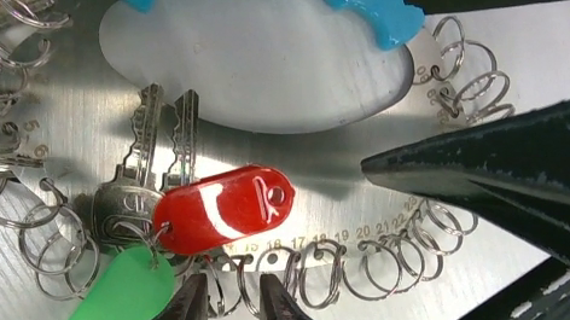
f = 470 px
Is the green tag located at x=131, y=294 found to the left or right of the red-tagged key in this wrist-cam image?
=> Left.
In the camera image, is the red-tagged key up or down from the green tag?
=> Up.
